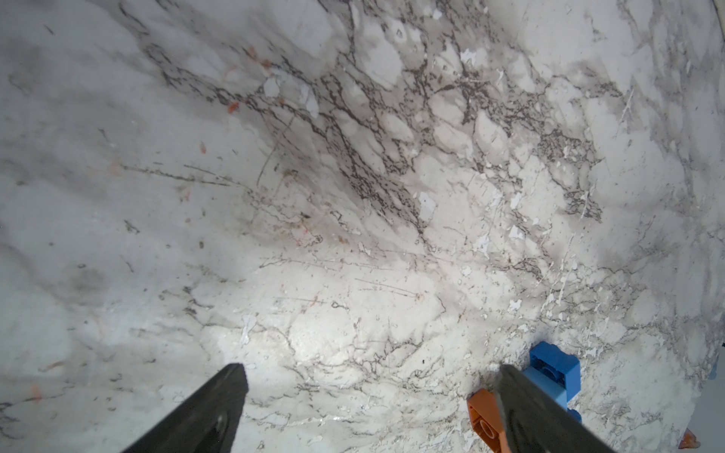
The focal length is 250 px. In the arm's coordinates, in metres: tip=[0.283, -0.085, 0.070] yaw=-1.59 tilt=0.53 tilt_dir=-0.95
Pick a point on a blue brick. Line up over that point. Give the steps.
Blue brick: pixel (560, 367)
Where the gripper would land: (322, 307)
Offset right in the image ≈ 0.199 m
Offset up in the image ≈ -0.080 m
Image right, in the arm's axes = (cos(yaw), sin(yaw)) = (cos(-1.59), sin(-1.59)) = (-0.019, -1.000)
Image up, in the arm's axes = (-sin(yaw), cos(yaw)) = (1.000, -0.019)
Move = offset right · image right + offset up · image up = 0.199 · (-0.019, -1.000) + (-0.080) · (1.000, -0.019) = (-0.084, -0.197) m
Target = tip + move = (0.283, -0.085) + (-0.084, -0.197) = (0.199, -0.282) m
Length of the move = √((-0.084)² + (-0.197)²) = 0.214 m
Lined up before moving (within 0.02 m)? 0.214 ≥ 0.02, so no
